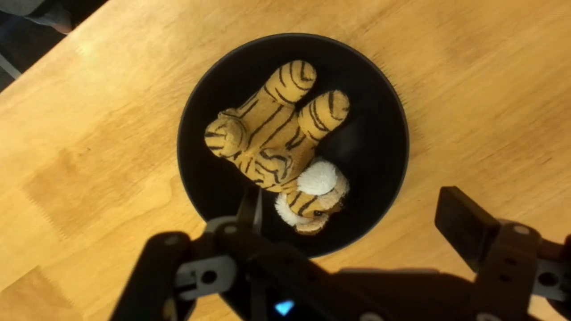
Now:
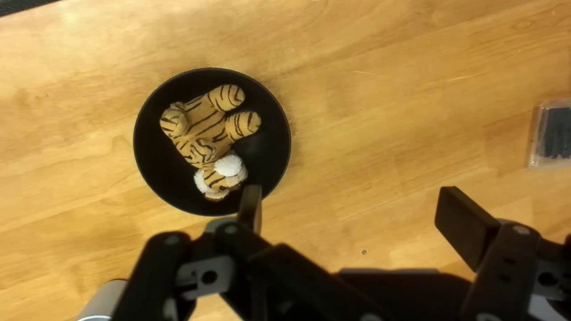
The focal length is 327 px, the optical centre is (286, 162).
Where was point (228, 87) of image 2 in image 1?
[289, 66]
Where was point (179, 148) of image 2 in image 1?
[244, 171]
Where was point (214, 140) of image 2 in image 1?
[288, 147]
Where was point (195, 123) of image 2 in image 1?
[255, 130]
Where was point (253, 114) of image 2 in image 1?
[335, 93]
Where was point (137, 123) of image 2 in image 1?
[179, 150]
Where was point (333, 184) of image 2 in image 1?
[484, 168]
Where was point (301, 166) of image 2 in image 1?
[426, 154]
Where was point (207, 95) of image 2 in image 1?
[263, 88]
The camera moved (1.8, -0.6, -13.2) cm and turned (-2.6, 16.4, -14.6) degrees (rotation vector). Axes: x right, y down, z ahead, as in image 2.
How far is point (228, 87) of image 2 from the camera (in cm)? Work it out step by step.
In image 1: (289, 66)
Lens distortion: small
Without the rotation = (289, 66) rotated by (2.6, -16.4, 14.6) degrees = (221, 39)
Disparity in y = 39 - 87 = -48 px
Pixels from centre = 39 - 162 = -123 px
Depth = (focal length * move down - pixels from centre * move ahead) / disparity = (327 * (-0.6) - (-123) * (-13.2)) / (-48) = (-196.2 - 1623.6) / (-48) = -1819.8 / (-48) = 37.9 cm
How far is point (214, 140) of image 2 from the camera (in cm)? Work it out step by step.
In image 1: (288, 147)
Lens distortion: small
Without the rotation = (288, 147) rotated by (2.6, -16.4, 14.6) degrees = (199, 120)
Disparity in y = 120 - 140 = -20 px
Pixels from centre = 120 - 162 = -42 px
Depth = (focal length * move down - pixels from centre * move ahead) / disparity = (327 * (-0.6) - (-42) * (-13.2)) / (-20) = (-196.2 - 554.4) / (-20) = -750.6 / (-20) = 37.5 cm
